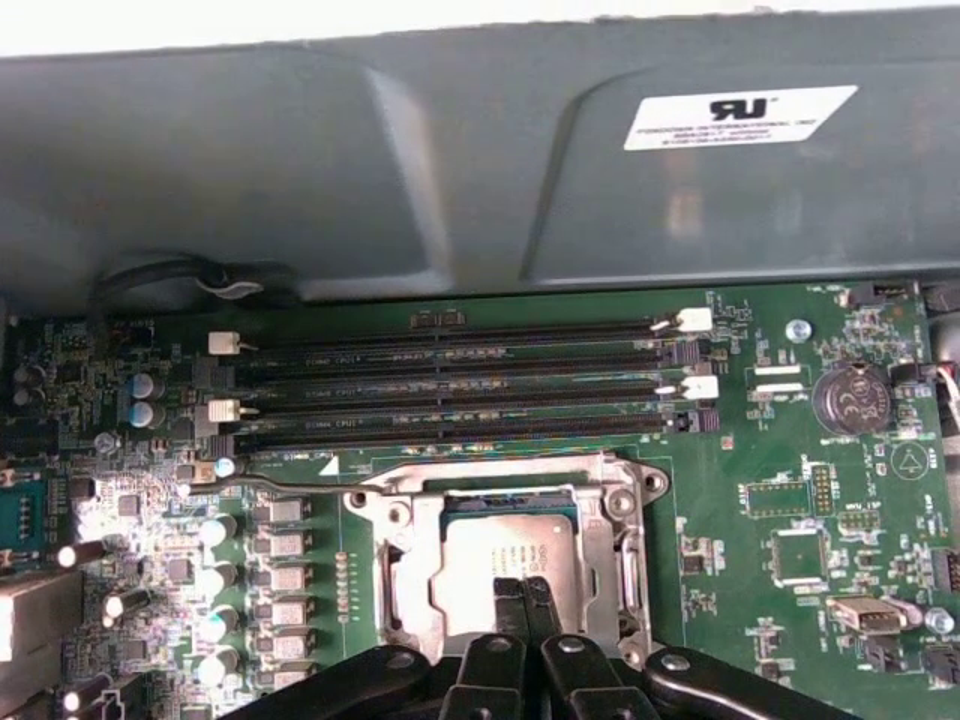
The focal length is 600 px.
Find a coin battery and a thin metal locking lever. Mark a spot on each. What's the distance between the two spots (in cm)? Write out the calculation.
Coin battery: pixel (851, 399), depth ≈ 18.7 cm
Thin metal locking lever: pixel (312, 488), depth ≈ 18.4 cm
Gap across the image ≈ 17.2 cm
Depth gap = 18.7 - 18.4 = 0.3 cm
Total distance = √(gap across the image² + depth gap²) = √(17.2² + 0.3²) = 17.2 cm
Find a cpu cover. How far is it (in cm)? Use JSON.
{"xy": [402, 567], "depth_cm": 18.1}
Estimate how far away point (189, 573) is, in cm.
18.7
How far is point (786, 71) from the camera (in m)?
0.076
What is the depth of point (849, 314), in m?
0.196
